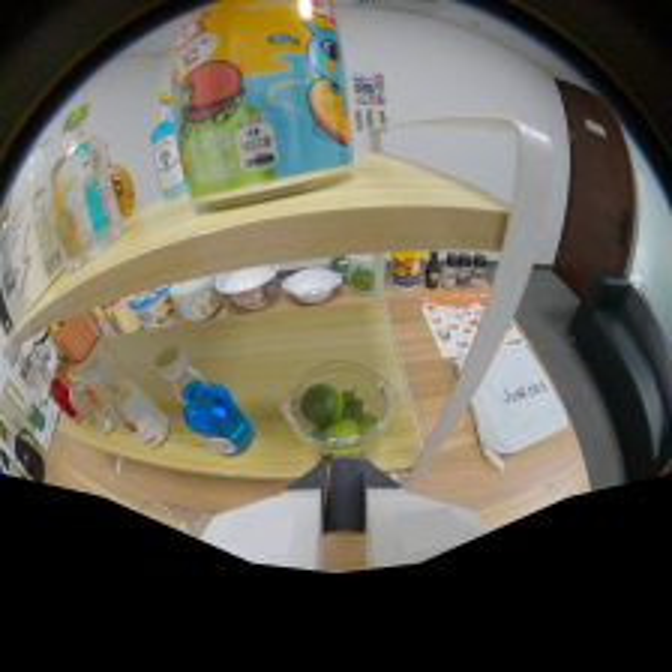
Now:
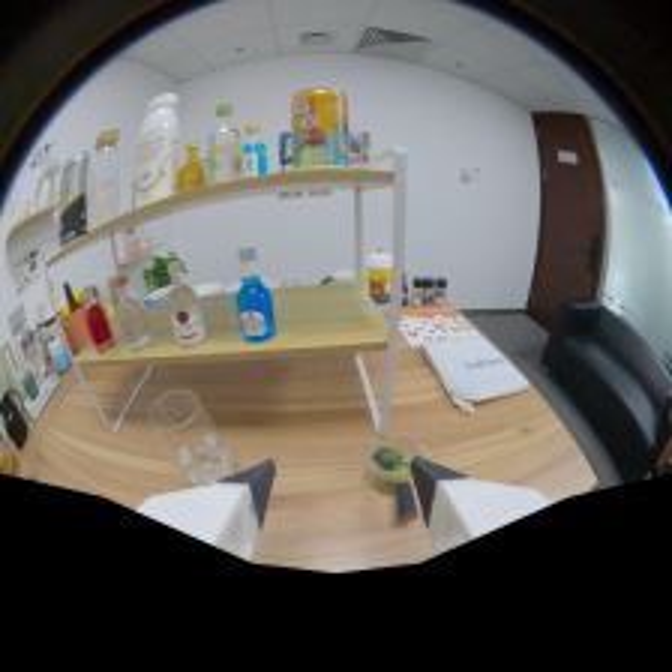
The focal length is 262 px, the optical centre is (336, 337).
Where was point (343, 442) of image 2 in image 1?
hidden
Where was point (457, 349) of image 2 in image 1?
[497, 368]
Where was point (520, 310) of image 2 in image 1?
[547, 266]
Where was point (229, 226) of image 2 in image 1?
hidden
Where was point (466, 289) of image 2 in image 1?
hidden
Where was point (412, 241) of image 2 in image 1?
hidden
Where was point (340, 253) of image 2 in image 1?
hidden
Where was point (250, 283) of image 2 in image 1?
[193, 401]
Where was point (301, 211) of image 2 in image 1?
hidden
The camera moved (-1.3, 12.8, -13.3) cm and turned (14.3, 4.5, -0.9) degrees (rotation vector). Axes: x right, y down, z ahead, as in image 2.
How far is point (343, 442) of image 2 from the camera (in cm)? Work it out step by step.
Match in image 1: hidden, so can't triangulate
Estimated depth ≈ 34.7 cm
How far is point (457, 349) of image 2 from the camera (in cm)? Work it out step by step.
Match in image 1: (497, 368)
Lens distortion: too large to triangulate
Estimated depth ≈ 51.1 cm
